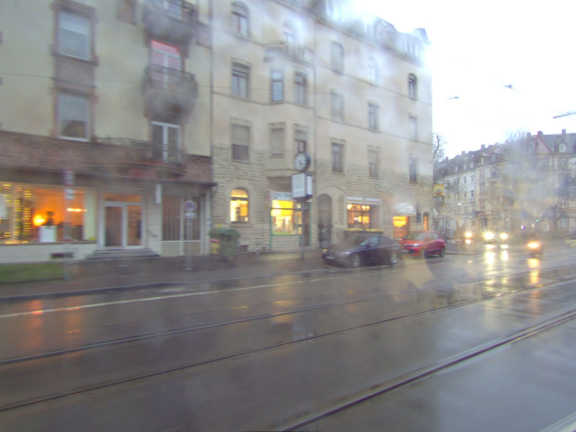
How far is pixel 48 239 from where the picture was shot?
14.6 meters

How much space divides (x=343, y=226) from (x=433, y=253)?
19.6ft

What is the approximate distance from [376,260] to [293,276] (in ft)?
20.0

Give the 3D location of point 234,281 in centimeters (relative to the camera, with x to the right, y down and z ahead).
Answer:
(-243, 288, 1610)

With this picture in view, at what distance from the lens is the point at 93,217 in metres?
15.8

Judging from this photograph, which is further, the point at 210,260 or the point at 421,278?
the point at 210,260

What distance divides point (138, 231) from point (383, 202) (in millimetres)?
17910

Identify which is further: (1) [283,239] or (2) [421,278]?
(1) [283,239]

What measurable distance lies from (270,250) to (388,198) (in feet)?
38.6

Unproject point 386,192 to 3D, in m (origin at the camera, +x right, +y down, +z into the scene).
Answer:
(7.67, -1.75, 27.95)

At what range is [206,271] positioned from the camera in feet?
40.8

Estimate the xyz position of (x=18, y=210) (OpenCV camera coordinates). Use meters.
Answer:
(-13.05, -0.28, 16.97)

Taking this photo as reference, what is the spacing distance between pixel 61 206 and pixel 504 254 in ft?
136

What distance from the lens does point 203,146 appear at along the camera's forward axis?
18.9 meters

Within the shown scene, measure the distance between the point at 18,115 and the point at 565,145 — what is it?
89.0 meters

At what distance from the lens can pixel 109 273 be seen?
36.4 feet

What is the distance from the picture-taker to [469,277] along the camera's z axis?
33.2 ft

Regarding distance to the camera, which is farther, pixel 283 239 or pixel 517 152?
pixel 517 152

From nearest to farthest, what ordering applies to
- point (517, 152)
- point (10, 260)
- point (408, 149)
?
1. point (10, 260)
2. point (408, 149)
3. point (517, 152)

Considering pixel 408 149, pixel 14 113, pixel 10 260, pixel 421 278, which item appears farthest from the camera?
pixel 408 149

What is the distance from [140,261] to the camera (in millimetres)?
14097

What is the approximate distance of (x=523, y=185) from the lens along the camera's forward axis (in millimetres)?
48228

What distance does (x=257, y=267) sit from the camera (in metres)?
13.9
